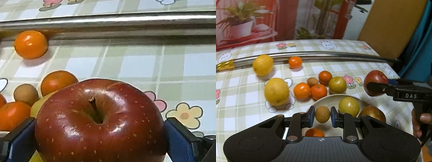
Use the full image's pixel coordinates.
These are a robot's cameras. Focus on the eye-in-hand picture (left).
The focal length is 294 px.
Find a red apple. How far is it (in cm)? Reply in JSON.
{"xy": [101, 133], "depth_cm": 11.5}
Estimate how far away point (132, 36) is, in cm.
33.2
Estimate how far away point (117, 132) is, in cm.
11.5
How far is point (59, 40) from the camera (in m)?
0.375
